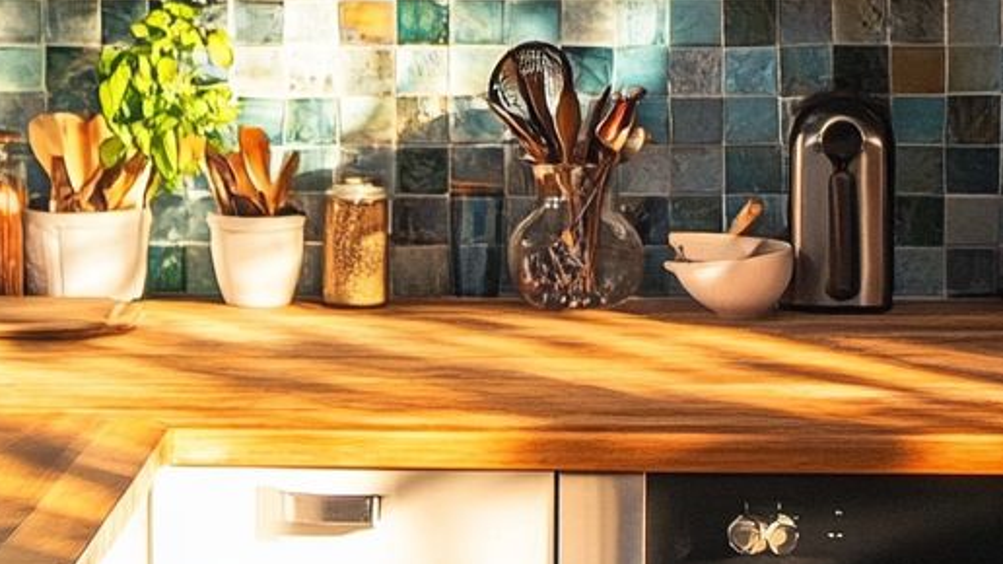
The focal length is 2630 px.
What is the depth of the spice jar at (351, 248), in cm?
322.9
